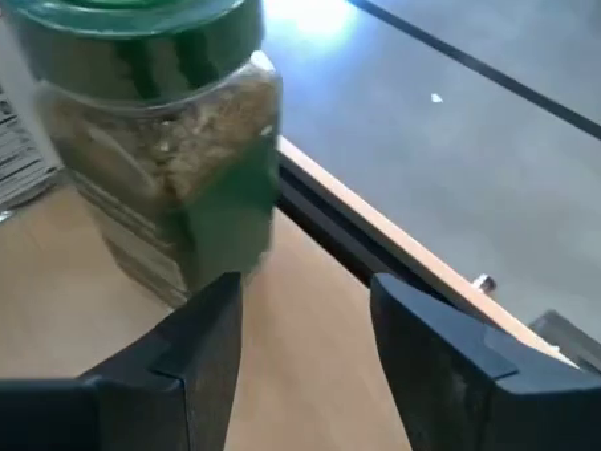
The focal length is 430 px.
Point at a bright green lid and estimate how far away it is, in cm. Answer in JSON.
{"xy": [133, 37], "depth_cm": 6.9}
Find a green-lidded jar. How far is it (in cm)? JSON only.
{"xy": [159, 94], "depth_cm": 7.8}
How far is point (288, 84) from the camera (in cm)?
151.9
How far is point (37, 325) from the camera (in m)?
0.15
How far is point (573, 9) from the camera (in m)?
1.90
